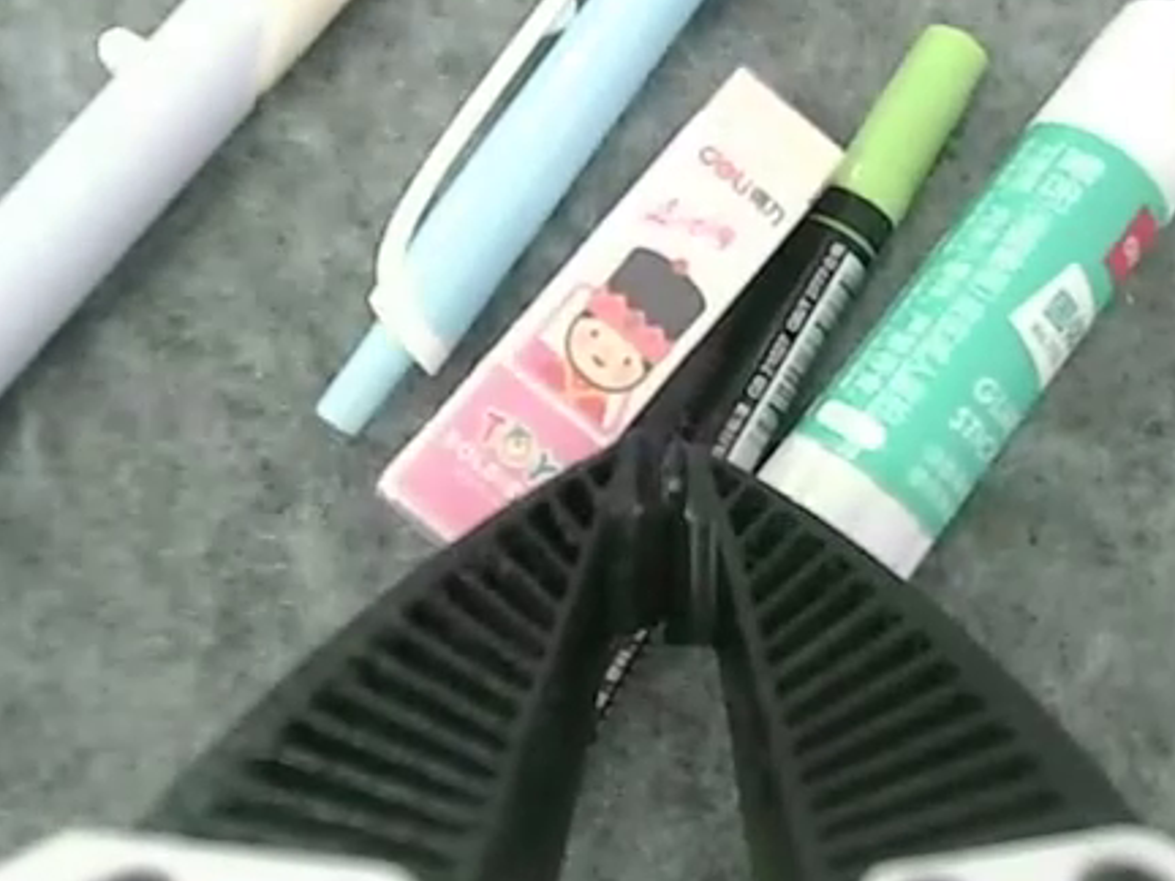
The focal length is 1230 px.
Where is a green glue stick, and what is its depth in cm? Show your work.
Position in the image: (907, 428)
Opposite edges: (959, 224), (1089, 323)
Span in the image = sqrt((1089 - 959)^2 + (323 - 224)^2) = 163 px
Real span: about 1.8 cm
Depth = focal length * real span / span in the image = 1230 * 1.8 / 163 = 13.6 cm
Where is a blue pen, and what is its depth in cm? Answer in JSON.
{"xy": [610, 47], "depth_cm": 13.7}
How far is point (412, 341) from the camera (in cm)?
13.0
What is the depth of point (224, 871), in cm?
7.3
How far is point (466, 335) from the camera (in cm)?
13.9
